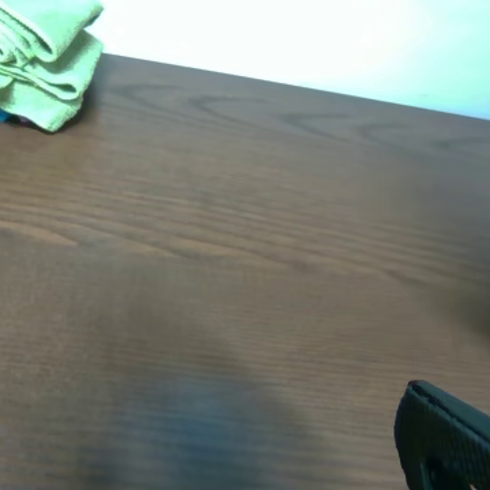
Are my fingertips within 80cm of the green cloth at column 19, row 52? yep
